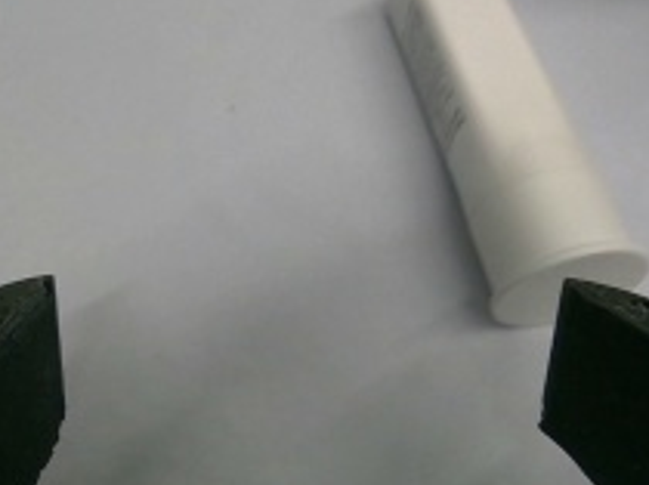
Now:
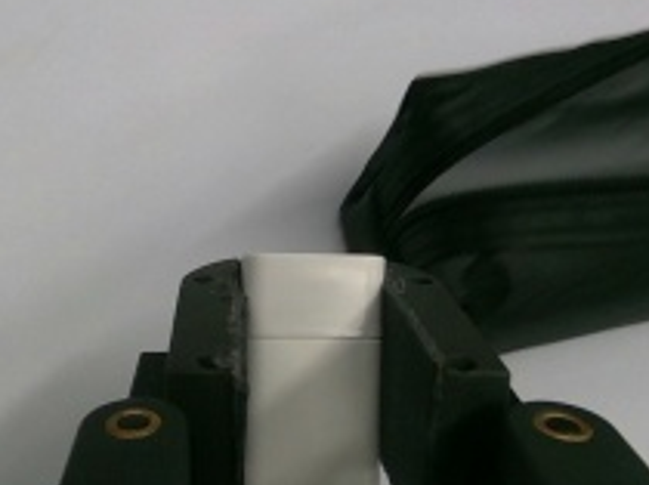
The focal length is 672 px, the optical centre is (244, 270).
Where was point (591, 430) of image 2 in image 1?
on the gripper
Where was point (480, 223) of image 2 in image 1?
moved
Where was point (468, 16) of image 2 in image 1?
out of view
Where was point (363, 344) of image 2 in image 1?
moved
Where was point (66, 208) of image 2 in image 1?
out of view
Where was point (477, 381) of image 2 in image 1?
on the gripper
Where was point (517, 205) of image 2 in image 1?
out of view
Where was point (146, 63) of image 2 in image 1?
out of view
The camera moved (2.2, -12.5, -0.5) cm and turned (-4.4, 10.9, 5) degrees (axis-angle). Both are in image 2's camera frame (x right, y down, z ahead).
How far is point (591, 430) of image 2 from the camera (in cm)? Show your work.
Match in image 1: it moves with the camera, so can't triangulate
Estimated depth ≈ 6.9 cm
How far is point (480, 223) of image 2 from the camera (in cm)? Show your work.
Match in image 1: it moved, so can't triangulate
Estimated depth ≈ 13.8 cm
